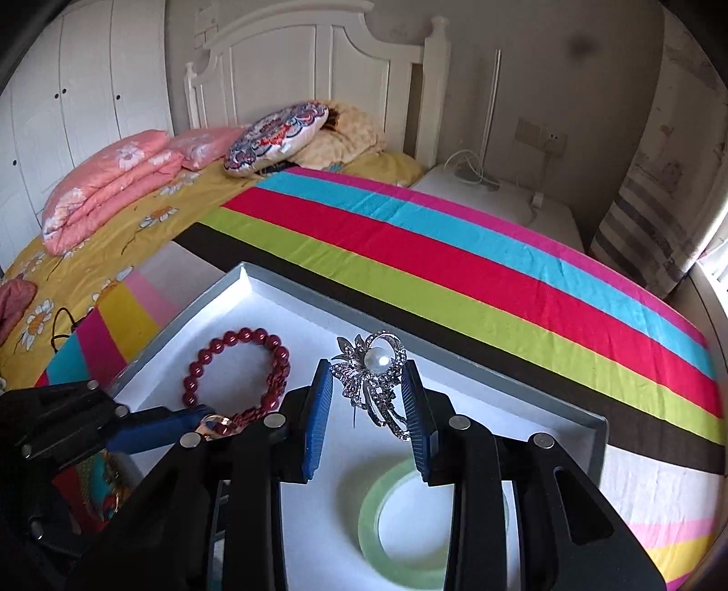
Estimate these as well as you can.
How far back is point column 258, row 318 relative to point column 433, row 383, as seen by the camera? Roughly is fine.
About 3 cm further away.
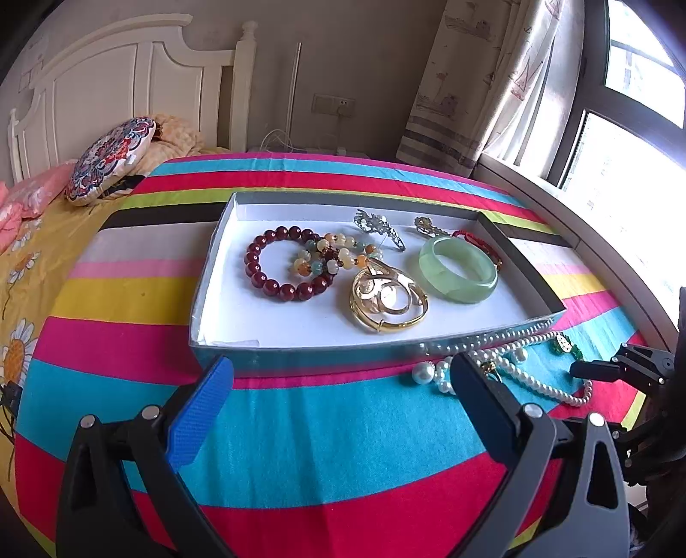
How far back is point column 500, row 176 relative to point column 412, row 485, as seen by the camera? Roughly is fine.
About 51 cm further away.
